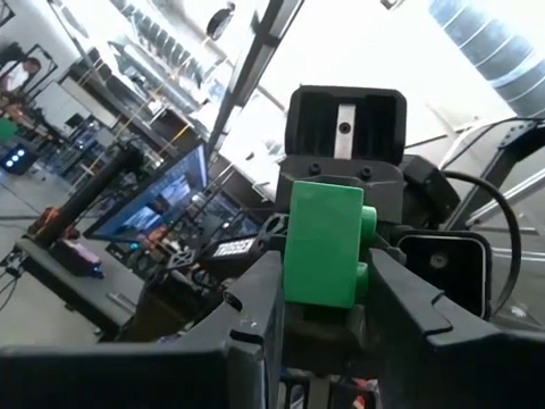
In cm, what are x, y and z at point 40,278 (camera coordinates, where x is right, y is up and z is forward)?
(-63.8, -20.4, 101.1)

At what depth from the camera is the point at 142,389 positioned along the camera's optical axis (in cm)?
3.7

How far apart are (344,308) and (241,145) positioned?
479.0 centimetres

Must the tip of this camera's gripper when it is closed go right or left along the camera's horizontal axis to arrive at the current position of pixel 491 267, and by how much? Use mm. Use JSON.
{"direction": "right", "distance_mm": 100}

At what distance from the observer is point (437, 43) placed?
7.604ft

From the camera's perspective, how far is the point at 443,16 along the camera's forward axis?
5.373 ft

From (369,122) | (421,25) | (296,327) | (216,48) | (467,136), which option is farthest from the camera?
(216,48)

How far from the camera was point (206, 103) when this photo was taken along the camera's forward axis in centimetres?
479.4

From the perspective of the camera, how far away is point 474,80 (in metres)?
2.35

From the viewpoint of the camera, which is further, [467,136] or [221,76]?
[221,76]

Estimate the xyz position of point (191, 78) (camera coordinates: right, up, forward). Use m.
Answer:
(-0.987, 1.526, 4.495)

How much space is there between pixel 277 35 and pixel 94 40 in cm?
354.8

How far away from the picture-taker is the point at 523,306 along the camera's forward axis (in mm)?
3862

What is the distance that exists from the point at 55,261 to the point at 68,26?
441.1cm

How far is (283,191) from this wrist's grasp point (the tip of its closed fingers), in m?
0.06

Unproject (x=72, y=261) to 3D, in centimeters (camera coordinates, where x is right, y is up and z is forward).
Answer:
(-57.3, -16.4, 105.3)

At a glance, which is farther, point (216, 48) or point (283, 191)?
point (216, 48)

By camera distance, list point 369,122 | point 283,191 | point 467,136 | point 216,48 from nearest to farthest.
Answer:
point 283,191, point 369,122, point 467,136, point 216,48

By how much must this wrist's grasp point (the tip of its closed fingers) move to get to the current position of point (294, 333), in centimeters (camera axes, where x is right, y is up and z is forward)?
(-0.5, -1.9, 0.2)

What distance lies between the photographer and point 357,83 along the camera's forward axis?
10.398 feet

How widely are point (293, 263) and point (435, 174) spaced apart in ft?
0.67

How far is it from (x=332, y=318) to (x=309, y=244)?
22 millimetres

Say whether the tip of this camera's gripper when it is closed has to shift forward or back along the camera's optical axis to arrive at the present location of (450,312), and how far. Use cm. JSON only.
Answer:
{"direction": "back", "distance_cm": 4.3}

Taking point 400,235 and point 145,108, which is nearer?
point 400,235

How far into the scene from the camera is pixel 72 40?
441.6cm

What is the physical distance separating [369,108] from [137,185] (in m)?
0.98

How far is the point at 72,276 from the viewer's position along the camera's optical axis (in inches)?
40.79
